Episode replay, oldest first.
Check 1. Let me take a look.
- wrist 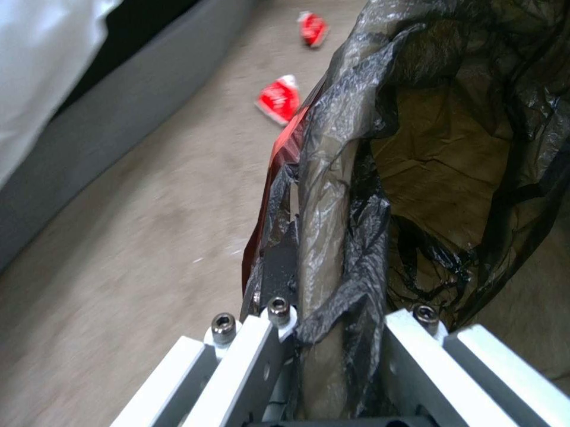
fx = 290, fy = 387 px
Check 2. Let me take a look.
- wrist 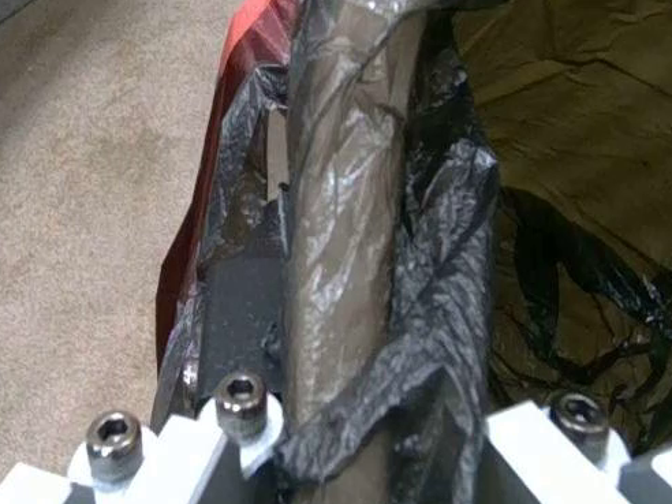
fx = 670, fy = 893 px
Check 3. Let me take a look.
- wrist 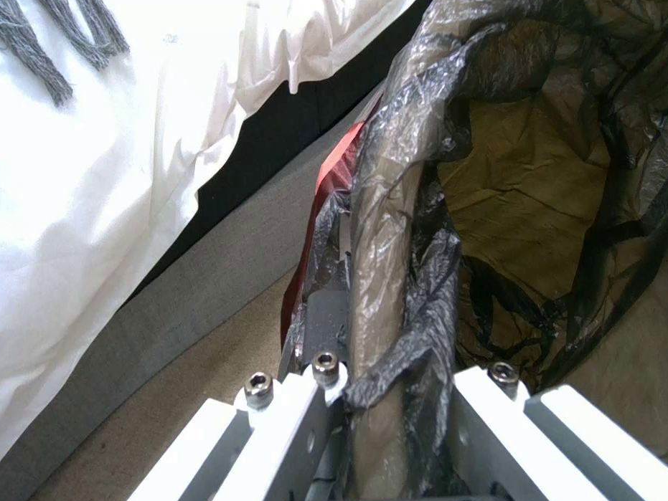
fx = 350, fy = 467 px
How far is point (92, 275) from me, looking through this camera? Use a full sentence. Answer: Point (92, 275) is at a depth of 39 centimeters.
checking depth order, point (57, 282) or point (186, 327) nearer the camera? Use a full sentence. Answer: Comparing point (57, 282) and point (186, 327), the smaller distance from the camera belongs to point (57, 282).
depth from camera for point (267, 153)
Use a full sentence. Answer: Point (267, 153) has a depth from the camera of 64 centimeters.
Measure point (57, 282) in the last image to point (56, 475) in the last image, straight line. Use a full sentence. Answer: The vector from point (57, 282) in the last image to point (56, 475) in the last image has a length of 33 centimeters.
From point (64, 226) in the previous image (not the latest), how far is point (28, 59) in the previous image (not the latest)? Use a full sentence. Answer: As the crow flies, point (64, 226) in the previous image (not the latest) to point (28, 59) in the previous image (not the latest) is 22 centimeters.
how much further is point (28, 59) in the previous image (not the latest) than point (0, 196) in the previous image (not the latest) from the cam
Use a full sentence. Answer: The camera's distance to point (28, 59) in the previous image (not the latest) is greater than its distance to point (0, 196) in the previous image (not the latest) by 11 centimeters.
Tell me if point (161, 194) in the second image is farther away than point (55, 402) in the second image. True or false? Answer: True
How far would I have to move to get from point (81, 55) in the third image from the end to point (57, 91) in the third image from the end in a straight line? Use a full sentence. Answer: From point (81, 55) in the third image from the end to point (57, 91) in the third image from the end it is 7 centimeters.
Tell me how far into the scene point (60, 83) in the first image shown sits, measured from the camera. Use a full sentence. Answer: The camera's distance to point (60, 83) in the first image shown comes out to 54 centimeters.
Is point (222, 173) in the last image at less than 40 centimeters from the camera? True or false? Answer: False
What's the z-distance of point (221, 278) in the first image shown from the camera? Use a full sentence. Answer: The range from the camera to point (221, 278) in the first image shown is 57 centimeters.
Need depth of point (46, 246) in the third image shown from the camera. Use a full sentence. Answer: Seen from the camera, point (46, 246) in the third image shown lies at a depth of 34 centimeters.
